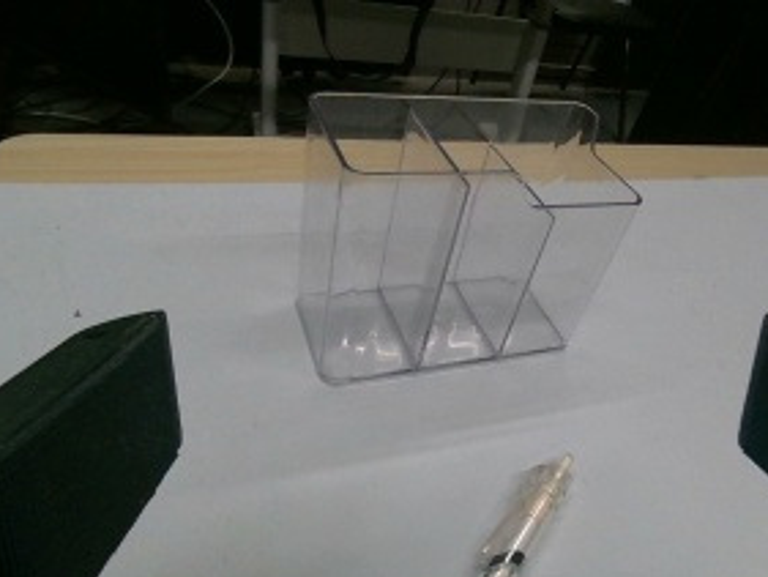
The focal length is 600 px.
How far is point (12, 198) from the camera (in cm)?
30.4
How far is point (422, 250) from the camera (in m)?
0.218
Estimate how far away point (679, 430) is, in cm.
27.3
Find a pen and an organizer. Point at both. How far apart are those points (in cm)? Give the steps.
Pen: pixel (547, 479), depth ~ 23.2 cm
Organizer: pixel (471, 209), depth ~ 21.1 cm
Offset in the image plane ~ 10.7 cm
Depth offset = 23.2 - 21.1 = 2.1 cm
Distance = sqrt(offset in the image plane**2 + depth offset**2) = sqrt(10.7**2 + 2.1**2) = 10.9 cm
